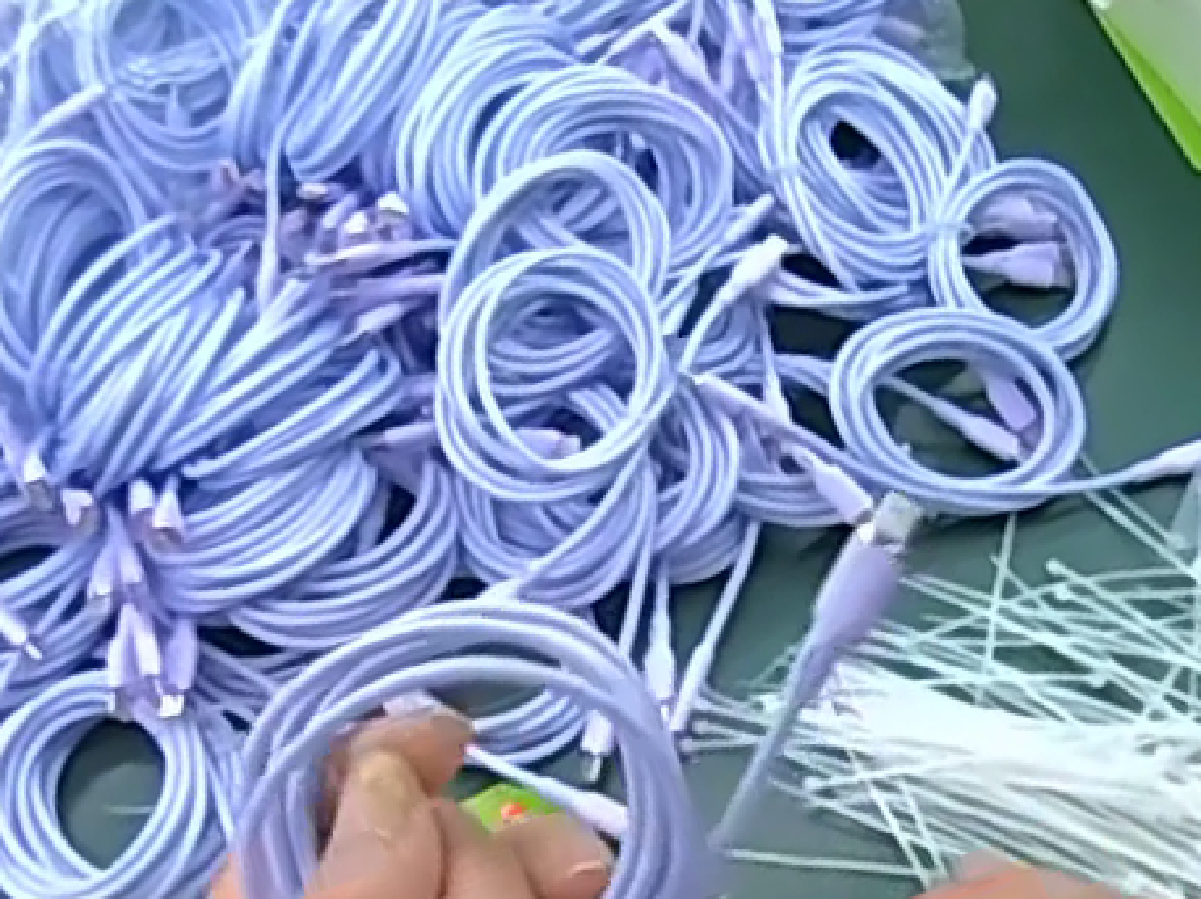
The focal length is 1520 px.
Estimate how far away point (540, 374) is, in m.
0.499
